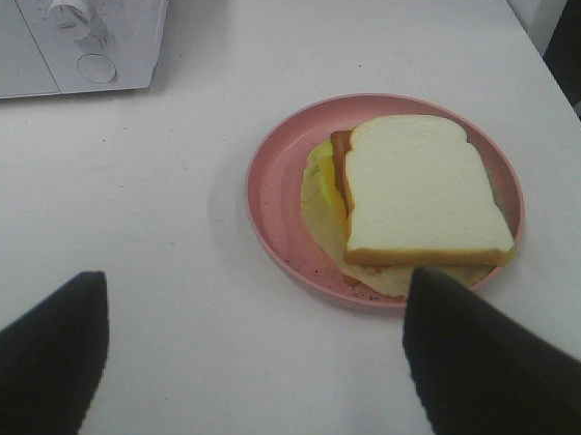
Whether the round pink plate at (x=272, y=187) is to the gripper's right. Answer in JSON.

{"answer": true}

In this image, is the sandwich at (x=422, y=193) less than 56 cm from the tips of the fingers? Answer in JSON.

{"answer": true}

From the camera, how far is the round pink plate at (x=272, y=187), in cm? Answer in JSON.

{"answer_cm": 43.9}

